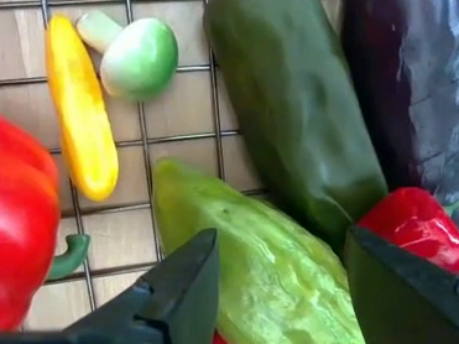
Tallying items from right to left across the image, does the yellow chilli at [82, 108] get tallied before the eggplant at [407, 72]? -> no
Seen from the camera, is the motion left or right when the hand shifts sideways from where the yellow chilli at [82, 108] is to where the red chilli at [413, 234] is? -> right
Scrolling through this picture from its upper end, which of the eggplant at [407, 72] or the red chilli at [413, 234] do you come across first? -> the eggplant
